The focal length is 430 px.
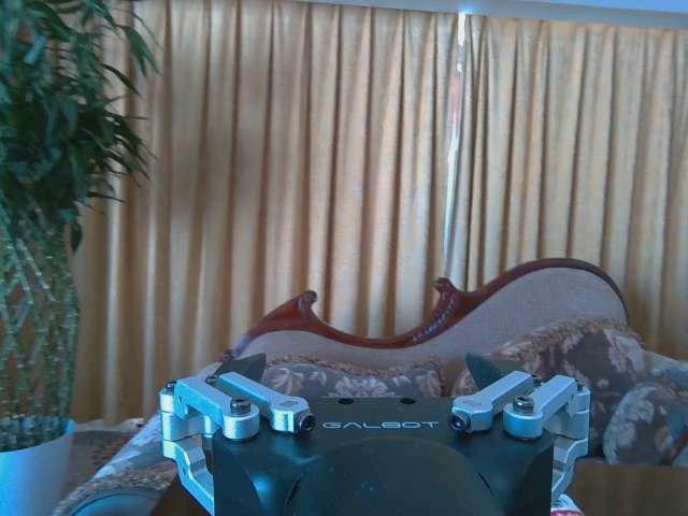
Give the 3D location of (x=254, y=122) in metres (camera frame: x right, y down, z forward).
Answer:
(-0.481, -0.745, 2.213)

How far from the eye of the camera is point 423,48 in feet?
7.324

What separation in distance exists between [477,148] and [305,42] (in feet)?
3.518

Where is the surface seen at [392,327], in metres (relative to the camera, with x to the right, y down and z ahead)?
(0.255, 0.345, 2.308)

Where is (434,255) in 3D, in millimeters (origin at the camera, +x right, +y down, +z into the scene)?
(477, -47, 2278)

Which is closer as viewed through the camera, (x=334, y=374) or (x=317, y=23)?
(x=334, y=374)

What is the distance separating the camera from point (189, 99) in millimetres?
2186

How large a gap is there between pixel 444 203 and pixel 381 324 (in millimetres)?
732

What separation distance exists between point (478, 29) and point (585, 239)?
1.287m

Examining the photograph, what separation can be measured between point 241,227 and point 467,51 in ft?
5.022

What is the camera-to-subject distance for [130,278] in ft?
7.245

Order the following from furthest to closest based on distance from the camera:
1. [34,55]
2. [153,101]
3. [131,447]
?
1. [153,101]
2. [34,55]
3. [131,447]

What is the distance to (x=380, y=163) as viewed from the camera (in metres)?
2.250

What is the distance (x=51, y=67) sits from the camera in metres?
1.485

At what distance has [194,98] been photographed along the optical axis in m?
2.188

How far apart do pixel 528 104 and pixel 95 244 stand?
2436 mm

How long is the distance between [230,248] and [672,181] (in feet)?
8.142

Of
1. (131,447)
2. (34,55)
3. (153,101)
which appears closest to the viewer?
(131,447)

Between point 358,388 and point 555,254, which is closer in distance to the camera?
point 358,388

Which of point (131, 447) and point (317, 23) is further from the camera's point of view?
point (317, 23)

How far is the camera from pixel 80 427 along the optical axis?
2.217m

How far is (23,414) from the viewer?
1580 millimetres

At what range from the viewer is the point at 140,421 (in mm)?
2228
